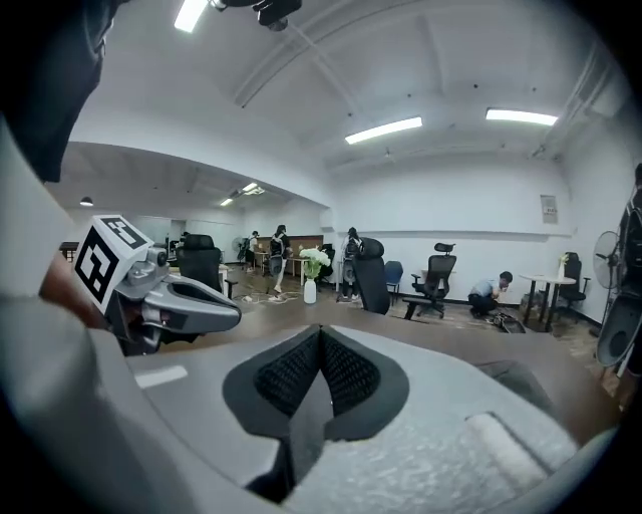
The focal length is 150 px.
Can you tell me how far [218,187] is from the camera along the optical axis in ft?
15.509

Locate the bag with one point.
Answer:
(521,381)

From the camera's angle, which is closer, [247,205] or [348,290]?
[348,290]

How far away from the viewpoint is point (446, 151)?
211.9 centimetres

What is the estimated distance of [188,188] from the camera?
4.187 metres

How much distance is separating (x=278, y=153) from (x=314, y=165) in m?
1.045

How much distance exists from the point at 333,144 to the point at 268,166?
150.0 cm

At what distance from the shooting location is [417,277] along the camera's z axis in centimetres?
224.4

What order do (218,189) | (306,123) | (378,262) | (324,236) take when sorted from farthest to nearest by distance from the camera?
1. (218,189)
2. (324,236)
3. (306,123)
4. (378,262)

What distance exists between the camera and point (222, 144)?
5.417 feet

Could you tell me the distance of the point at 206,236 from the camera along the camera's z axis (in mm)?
1507

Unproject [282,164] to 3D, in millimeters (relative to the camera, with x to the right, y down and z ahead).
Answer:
(-719, -1633, 2571)

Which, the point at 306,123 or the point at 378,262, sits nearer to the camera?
the point at 378,262

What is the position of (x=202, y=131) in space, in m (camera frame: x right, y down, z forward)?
(-1.587, -1.609, 1.386)

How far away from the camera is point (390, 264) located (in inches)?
114.67

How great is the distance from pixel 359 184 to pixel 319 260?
3.349 metres

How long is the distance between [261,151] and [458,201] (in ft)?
12.083

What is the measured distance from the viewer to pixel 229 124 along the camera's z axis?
5.483ft
